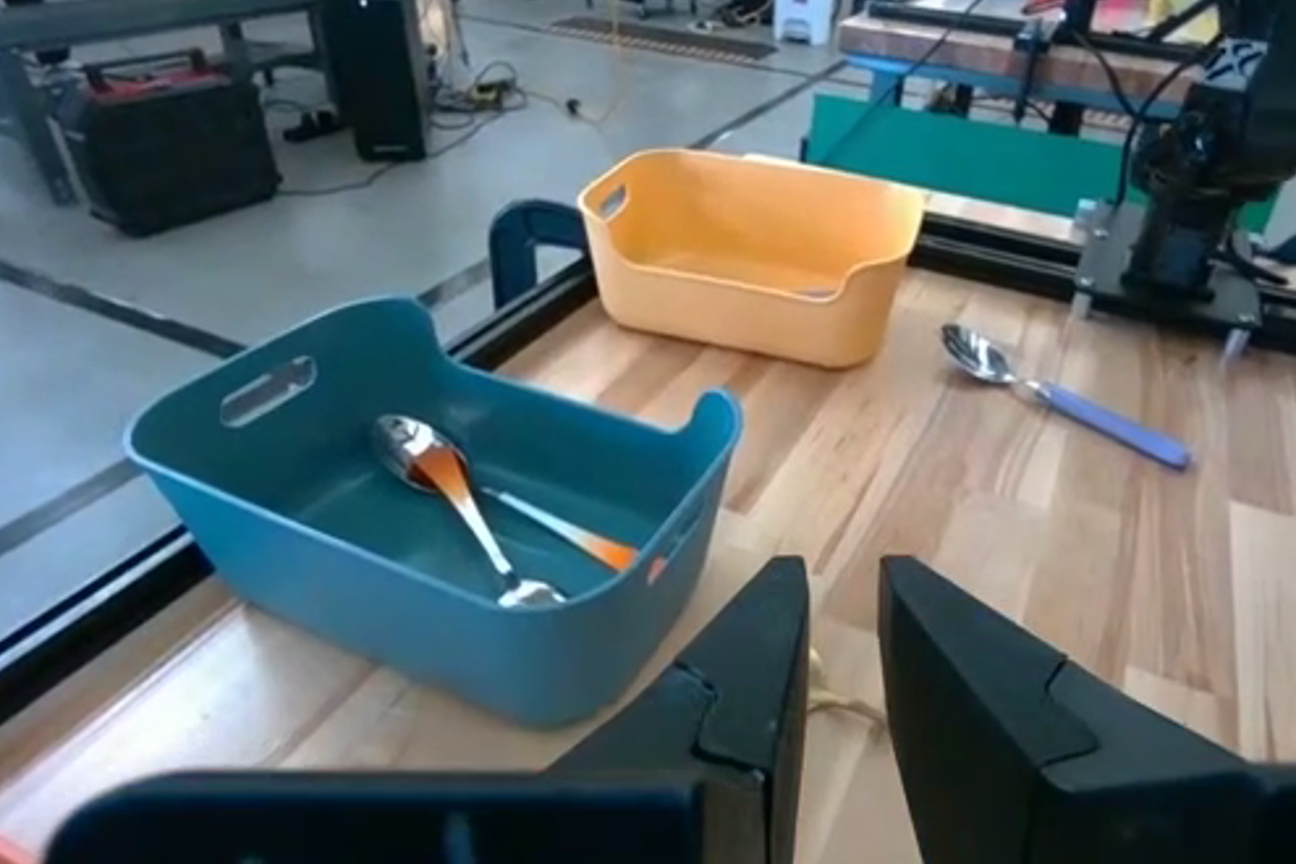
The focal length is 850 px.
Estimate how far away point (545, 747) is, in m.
0.300
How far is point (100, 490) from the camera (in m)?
1.629
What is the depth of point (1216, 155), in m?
0.535
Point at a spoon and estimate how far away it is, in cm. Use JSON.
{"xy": [977, 354], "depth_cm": 53.6}
